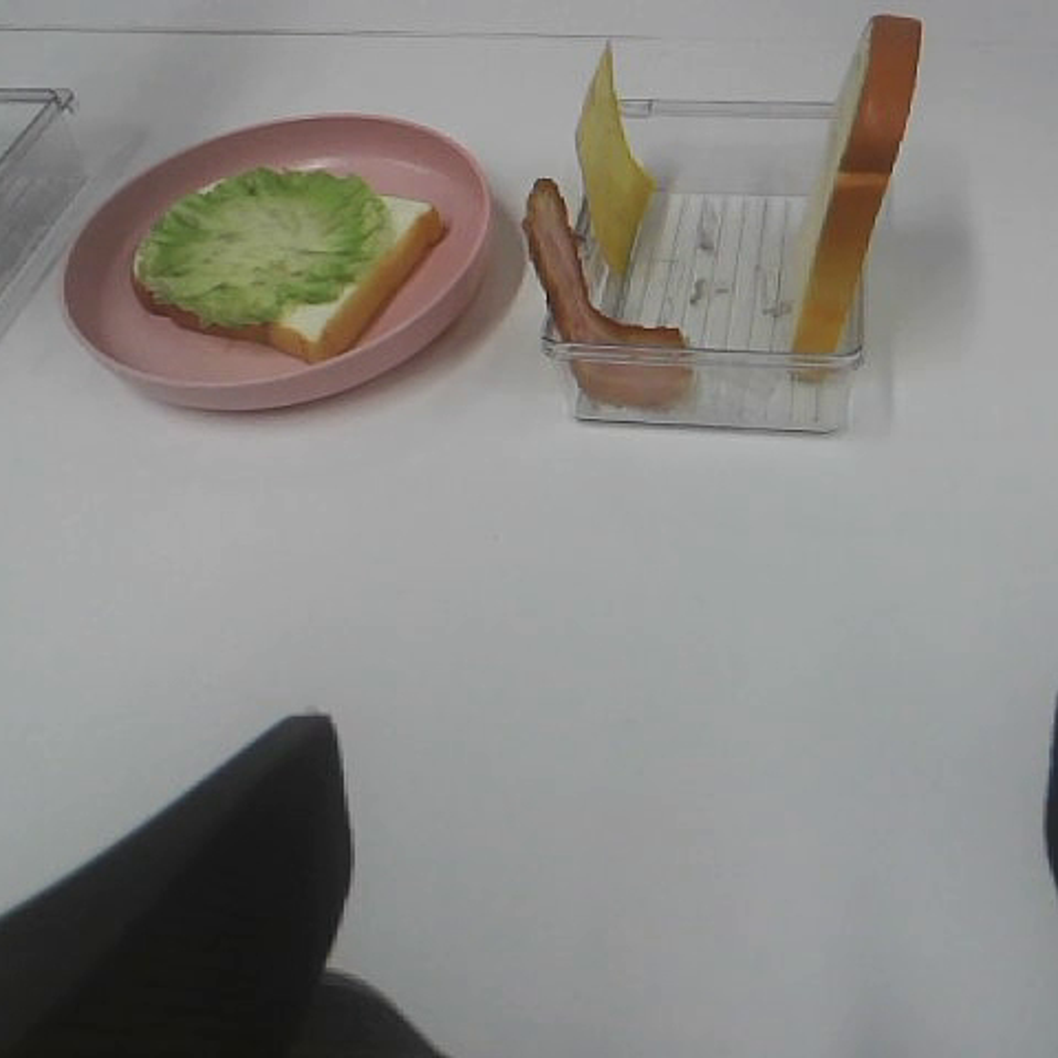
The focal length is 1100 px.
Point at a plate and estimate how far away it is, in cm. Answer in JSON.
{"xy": [406, 159], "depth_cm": 59.9}
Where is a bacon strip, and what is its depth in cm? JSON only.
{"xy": [613, 384], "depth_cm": 46.8}
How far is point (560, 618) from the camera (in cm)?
42.3
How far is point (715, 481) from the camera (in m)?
0.46
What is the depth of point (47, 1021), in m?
0.07
